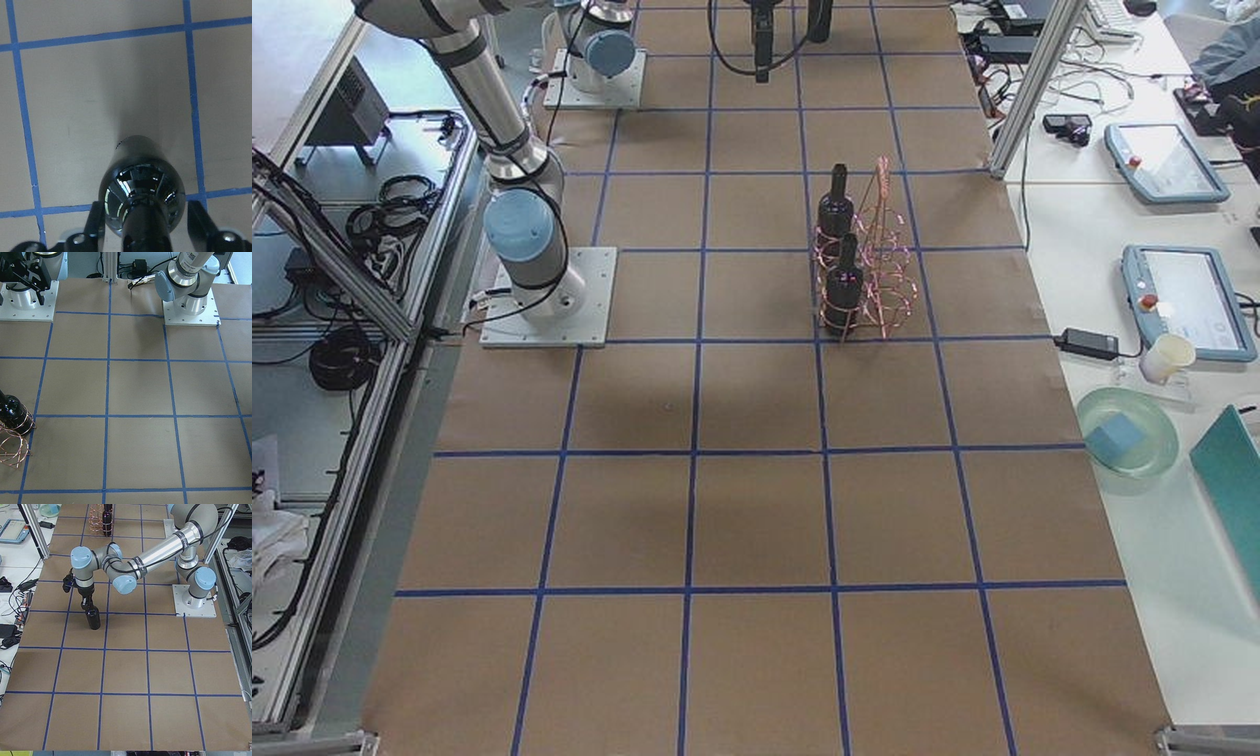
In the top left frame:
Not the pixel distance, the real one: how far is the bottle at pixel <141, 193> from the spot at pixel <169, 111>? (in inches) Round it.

around 7 in

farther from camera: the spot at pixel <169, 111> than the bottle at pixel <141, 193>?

yes

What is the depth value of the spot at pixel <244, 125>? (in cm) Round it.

around 34 cm

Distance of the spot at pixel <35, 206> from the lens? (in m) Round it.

around 0.36 m

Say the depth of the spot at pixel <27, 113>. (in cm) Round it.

around 35 cm

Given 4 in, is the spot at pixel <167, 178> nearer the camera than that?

no

